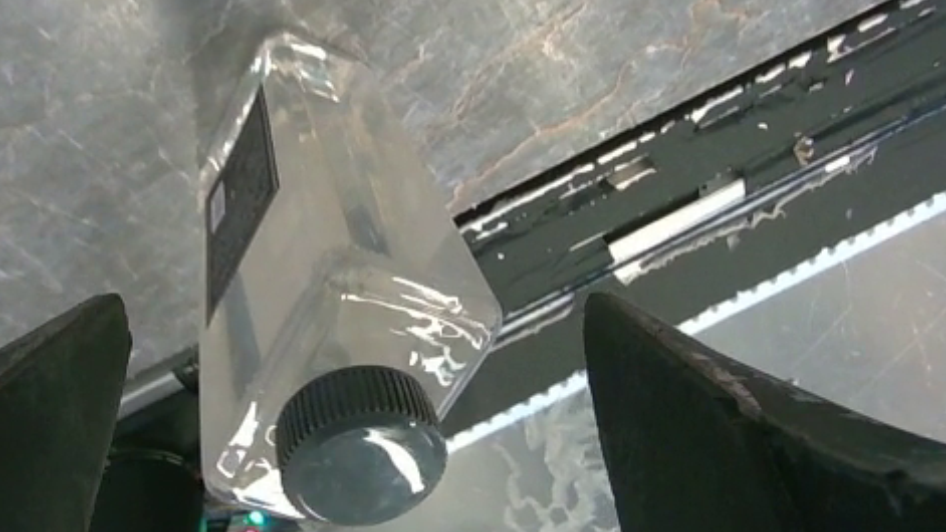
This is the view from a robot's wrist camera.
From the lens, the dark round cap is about 6.1 in away.
